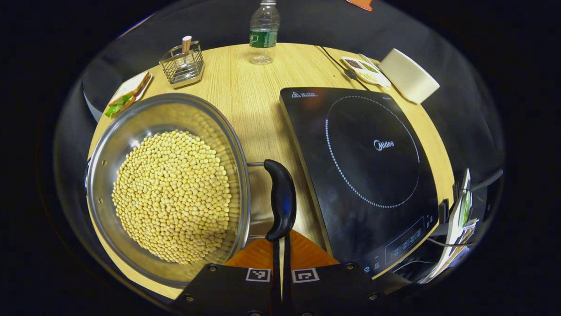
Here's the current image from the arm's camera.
z offset pixel 264,127 from pixel 298,265 ... 14.8 cm.
pixel 335,158 depth value ... 15.8 cm.
pot handle pixel ... 280,198
